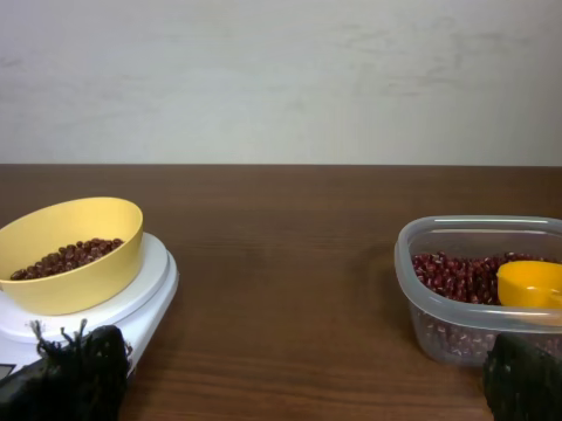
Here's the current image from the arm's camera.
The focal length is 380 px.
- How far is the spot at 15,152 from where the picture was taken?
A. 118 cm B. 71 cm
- B
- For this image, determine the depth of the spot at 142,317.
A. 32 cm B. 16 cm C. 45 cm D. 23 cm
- A
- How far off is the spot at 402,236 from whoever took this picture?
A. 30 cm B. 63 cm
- A
